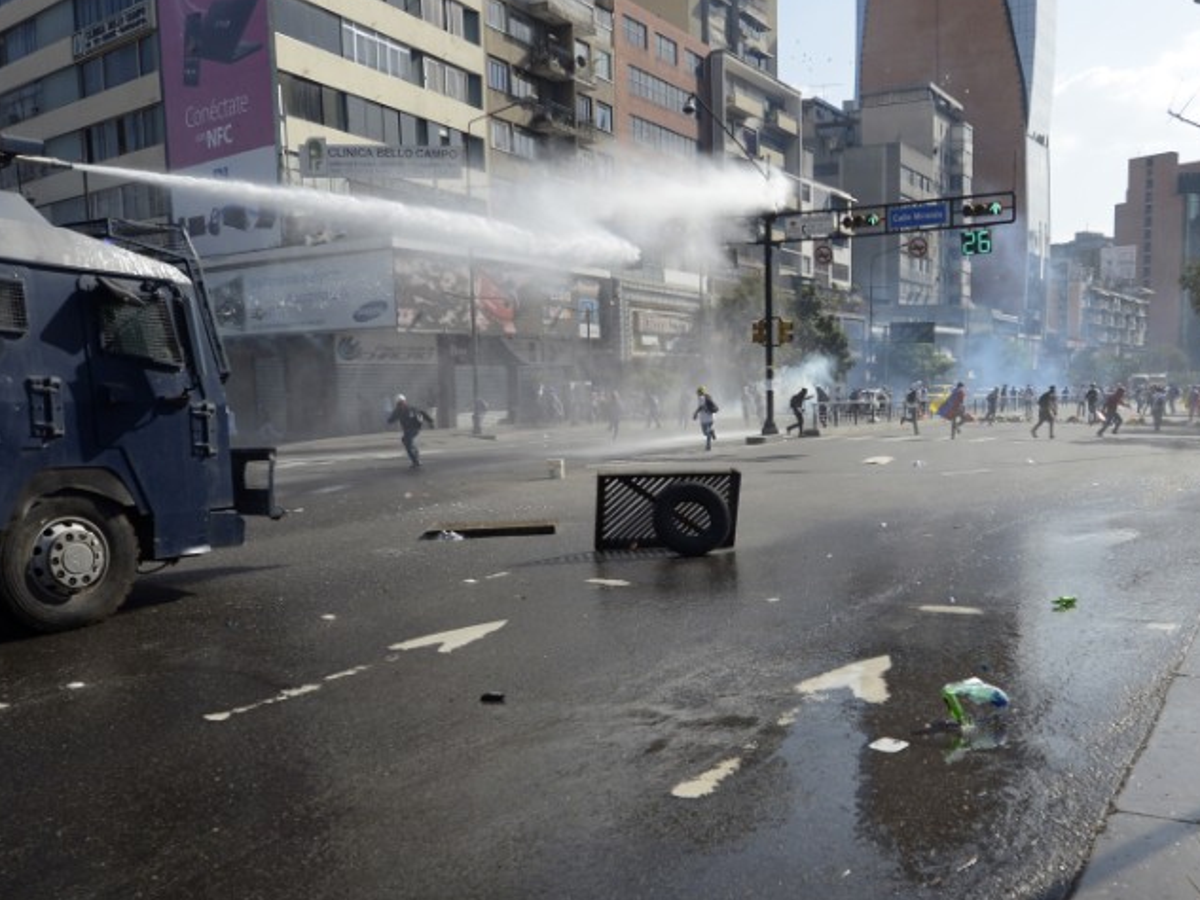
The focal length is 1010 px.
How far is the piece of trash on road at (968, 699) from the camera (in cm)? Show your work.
Endpoints: (949, 719), (1009, 696)
Real span: about 31.3 cm
Span in the image = sqrt((1009 - 949)^2 + (719 - 696)^2) = 64 px
Depth = focal length * real span / span in the image = 1010 * 31.3 / 64 = 494.0 cm
